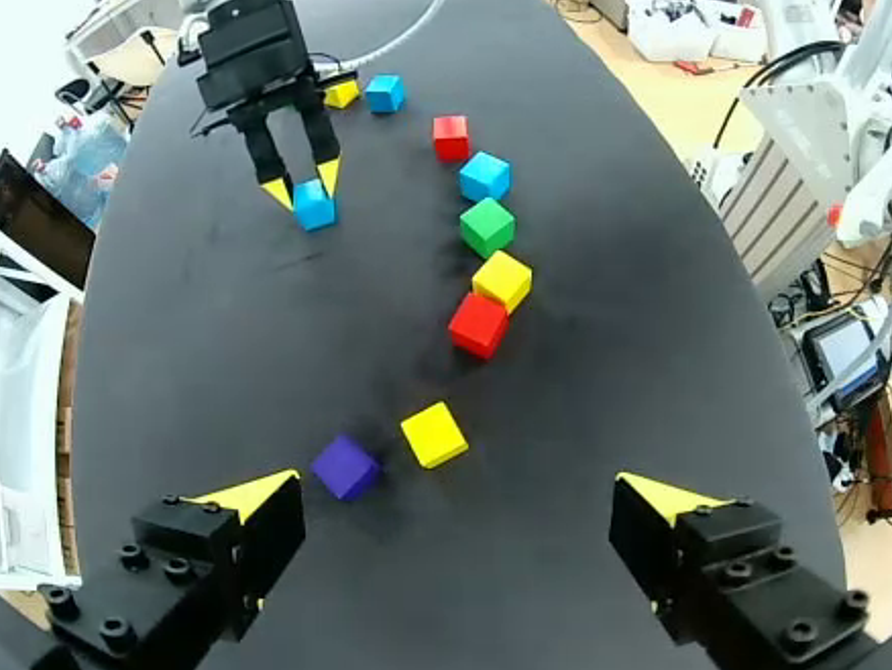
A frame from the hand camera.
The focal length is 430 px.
- Of the purple cube seen at (343, 465) or the green cube seen at (487, 222), which one would someone be wrong to call the one on the right in this photo? Answer in JSON.
- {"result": "the purple cube"}
- With a gradient filter shading the lower part of the frame, which of the light blue cube seen at (487, 176) or the yellow cube seen at (432, 434) receives heavier shading? Answer in JSON.
- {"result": "the yellow cube"}
- Camera's view: is rightward or leftward the way to push the purple cube seen at (343, 465) so it ends up touching the green cube seen at (487, 222)? Answer in JSON.
- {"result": "rightward"}
